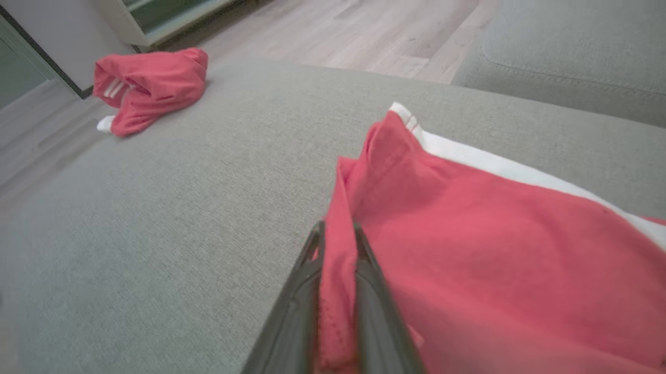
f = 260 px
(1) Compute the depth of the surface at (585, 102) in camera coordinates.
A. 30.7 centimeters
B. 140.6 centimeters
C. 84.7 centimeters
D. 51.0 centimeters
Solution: A
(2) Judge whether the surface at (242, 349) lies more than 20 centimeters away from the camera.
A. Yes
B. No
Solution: B
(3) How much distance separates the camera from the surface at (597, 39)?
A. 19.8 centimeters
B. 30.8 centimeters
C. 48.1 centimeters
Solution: B
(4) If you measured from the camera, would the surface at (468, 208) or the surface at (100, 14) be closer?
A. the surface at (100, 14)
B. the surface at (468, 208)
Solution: B
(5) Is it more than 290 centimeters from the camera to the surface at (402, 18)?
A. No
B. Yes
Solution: A
